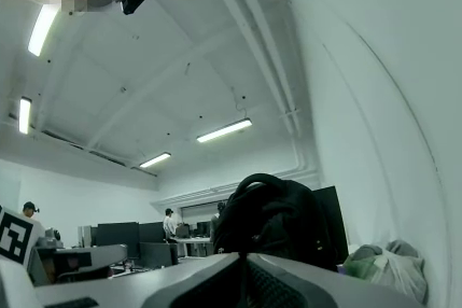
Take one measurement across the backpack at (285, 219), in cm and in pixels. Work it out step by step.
Actual size ≈ 28.0 cm
Edge pixels: (223, 210), (326, 226)
Size in the image = √((326 − 223)² + (226 − 210)²) = 104 px
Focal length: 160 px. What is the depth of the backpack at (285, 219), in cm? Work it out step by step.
Depth = focal length × actual size / size in the image = 160 × 28.0 / 104 = 43.1 cm
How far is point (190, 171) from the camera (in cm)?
449.4
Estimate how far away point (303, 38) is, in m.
1.157
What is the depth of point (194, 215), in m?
4.605
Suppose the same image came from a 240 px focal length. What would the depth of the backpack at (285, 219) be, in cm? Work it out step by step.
Depth = focal length × actual size / size in the image = 240 × 28.0 / 104 = 64.6 cm
